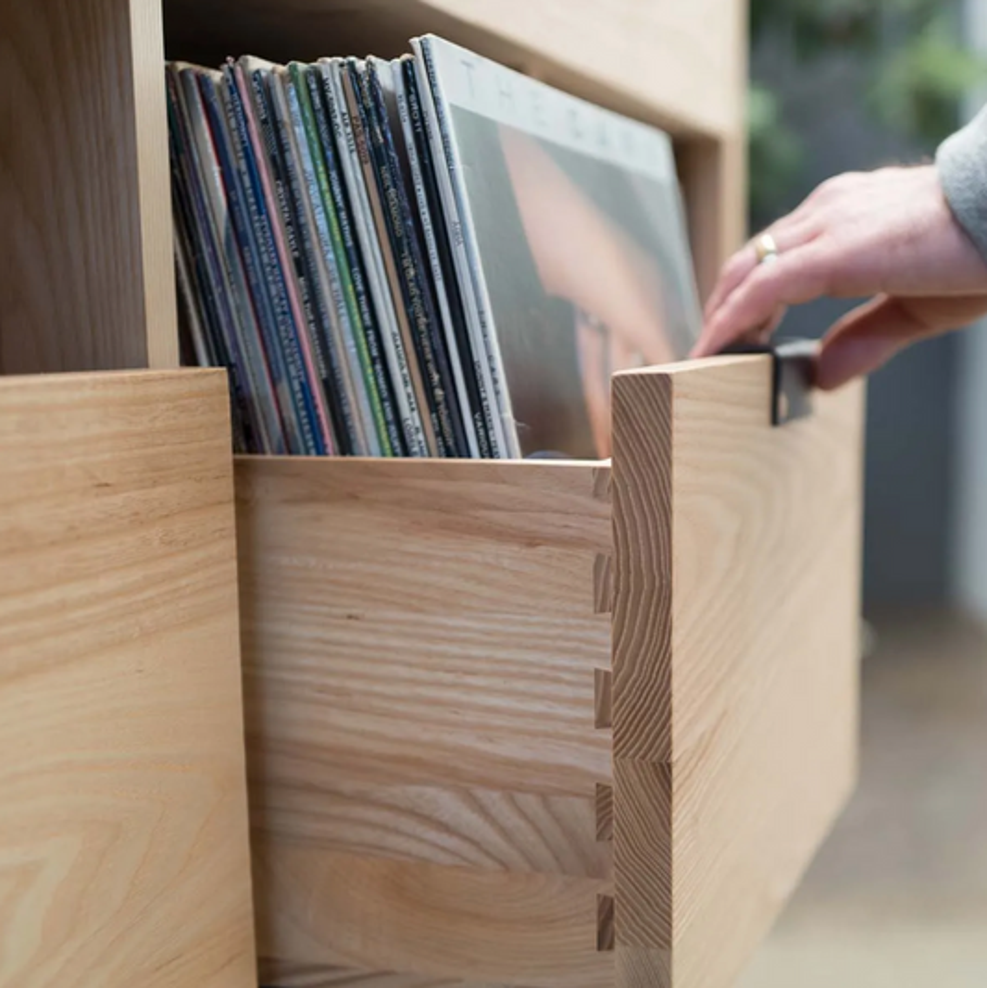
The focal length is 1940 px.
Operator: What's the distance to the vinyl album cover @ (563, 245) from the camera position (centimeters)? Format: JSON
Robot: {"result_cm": 104.9}
